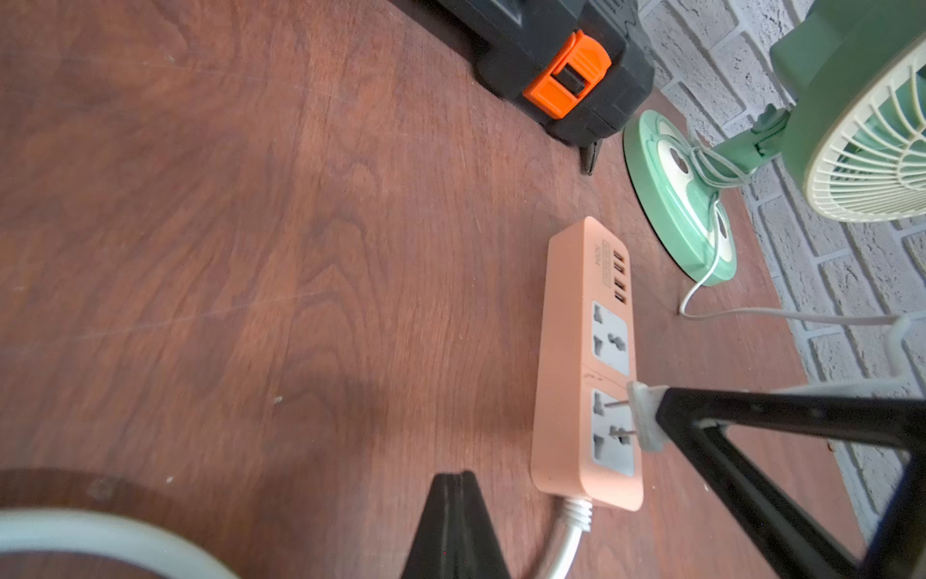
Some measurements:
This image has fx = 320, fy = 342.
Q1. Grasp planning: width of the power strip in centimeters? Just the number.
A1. 5.4

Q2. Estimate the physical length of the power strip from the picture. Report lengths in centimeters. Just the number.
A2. 14.3

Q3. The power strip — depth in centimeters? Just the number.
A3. 14.5

